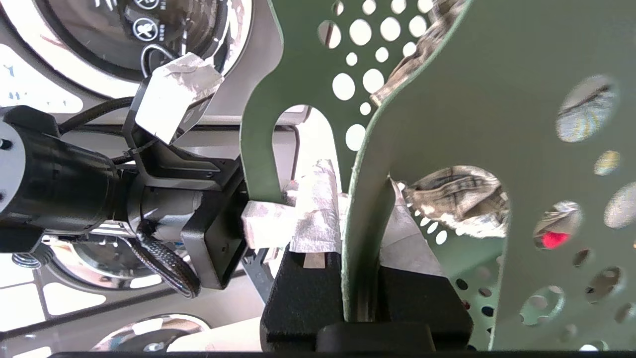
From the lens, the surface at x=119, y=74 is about 0.774 metres away.
